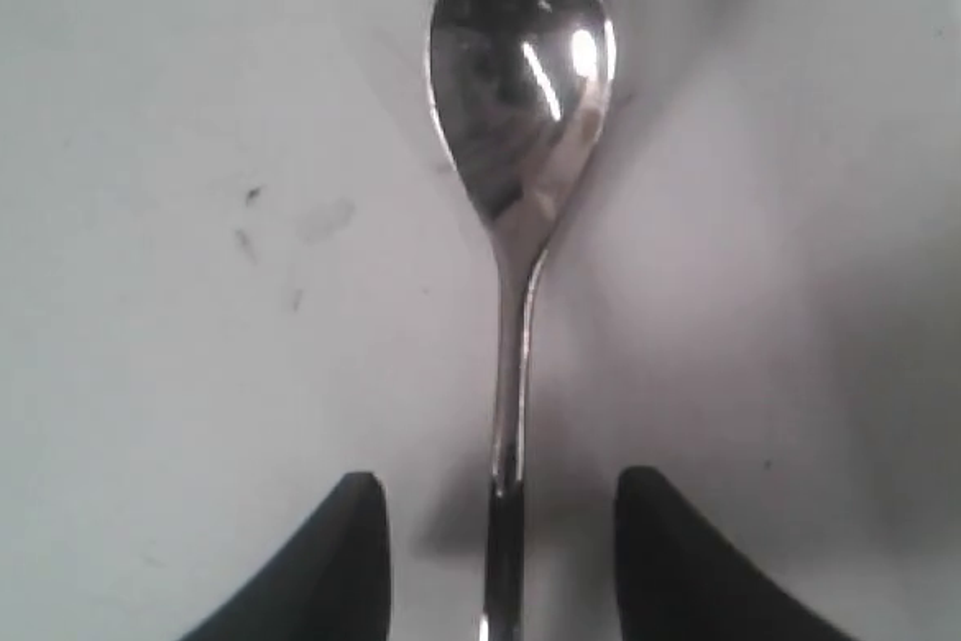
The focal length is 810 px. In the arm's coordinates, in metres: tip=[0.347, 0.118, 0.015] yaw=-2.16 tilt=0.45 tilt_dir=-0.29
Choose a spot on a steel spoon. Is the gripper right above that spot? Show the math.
Steel spoon: at (518, 150)
Going straight down, the gripper lands at: (517, 565)
Offset right in the picture ~ 0.000 m
Offset up in the picture ~ 0.068 m
Picture right, in the arm's axes = (cos(yaw), sin(yaw)) = (cos(-2.16), sin(-2.16)) = (-0.556, -0.831)
Picture up, in the arm's axes = (-sin(yaw), cos(yaw)) = (0.831, -0.556)
Move = offset right * picture right + offset up * picture up = 0.000 * (-0.556, -0.831) + 0.068 * (0.831, -0.556) = (0.057, -0.038) m
Target = tip + move = (0.347, 0.118) + (0.057, -0.038) = (0.404, 0.080) m
Length of the move = sqrt(0.057**2 + (-0.038)**2) = 0.069 m
Lined up (within 0.02 m)? 0.069 >= 0.02, so no
